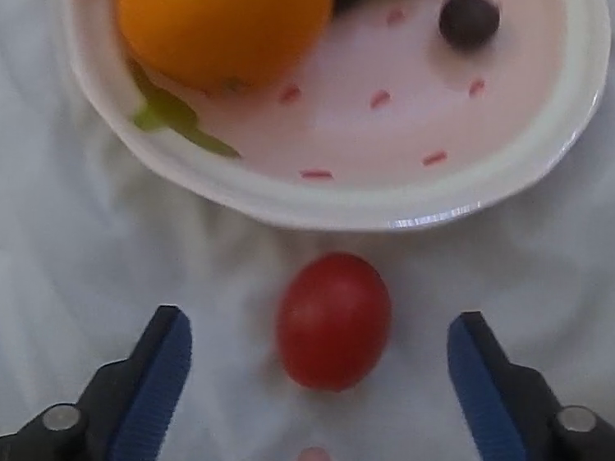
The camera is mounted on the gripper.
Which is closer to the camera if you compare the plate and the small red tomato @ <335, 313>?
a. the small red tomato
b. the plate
a
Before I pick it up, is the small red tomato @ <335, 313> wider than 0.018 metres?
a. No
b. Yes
b
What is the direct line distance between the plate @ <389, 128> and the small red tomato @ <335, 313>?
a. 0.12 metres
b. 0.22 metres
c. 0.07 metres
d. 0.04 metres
c
